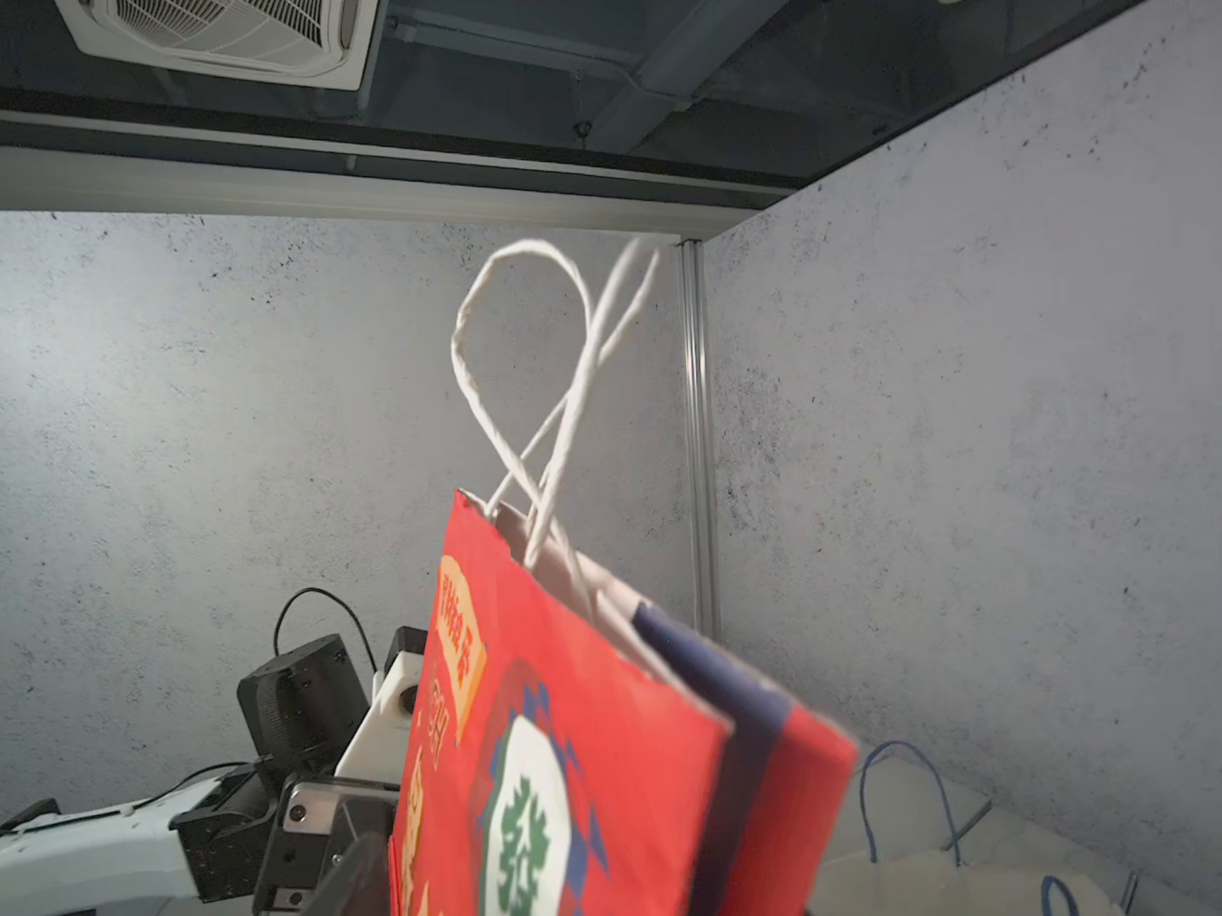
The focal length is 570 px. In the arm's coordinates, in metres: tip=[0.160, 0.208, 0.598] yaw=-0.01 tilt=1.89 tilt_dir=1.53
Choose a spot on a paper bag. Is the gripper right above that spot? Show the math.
Paper bag: pixel (588, 771)
Spot straight below the gripper: (558, 844)
Gap right in the image ~ 0.006 m
Gap up in the image ~ -0.025 m, after correcting for the viewing angle (in raw pixels, the point is above the landing spot)
Image right, in the arm's axes = (cos(yaw), sin(yaw)) = (cos(-0.01), sin(-0.01)) = (1.000, -0.010)
Image up, in the arm's axes = (-sin(yaw), cos(yaw)) = (0.010, 1.000)
Move = gap right * image right + gap up * image up = 0.006 * (1.000, -0.010) + (-0.025) * (0.010, 1.000) = (0.006, -0.025) m
Goal = tip + move = (0.160, 0.208) + (0.006, -0.025) = (0.166, 0.183) m
Length of the move = sqrt(0.006**2 + (-0.025)**2) = 0.026 m
Lined up (within 0.02 m)? 0.026 >= 0.02, so no
